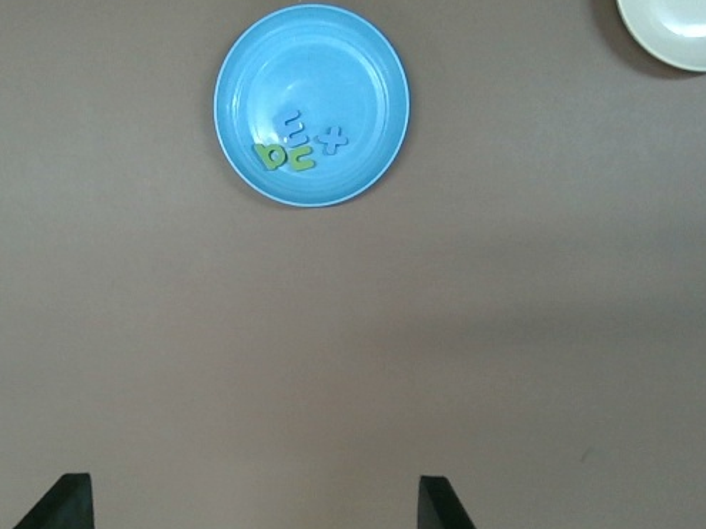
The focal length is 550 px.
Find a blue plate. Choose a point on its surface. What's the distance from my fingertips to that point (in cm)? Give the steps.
Where the fingertips would meet: pixel (255, 507), depth ≈ 16.4 cm
Blue plate: pixel (313, 57), depth ≈ 57.2 cm
Ahead = object depth − fingertip depth = 57.2 − 16.4 = 40.8 cm
Right of the fingertips ≈ 3.4 cm
Down from the fingertips ≈ -31.2 cm
Straight-line distance = √(ahead² + right² + down²) = √(40.8² + 3.4² + (-31.2)²) = 51.5 cm
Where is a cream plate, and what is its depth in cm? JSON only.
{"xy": [682, 6], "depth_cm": 55.0}
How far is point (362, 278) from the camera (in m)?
0.617
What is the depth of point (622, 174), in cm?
58.7
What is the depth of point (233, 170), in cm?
60.2
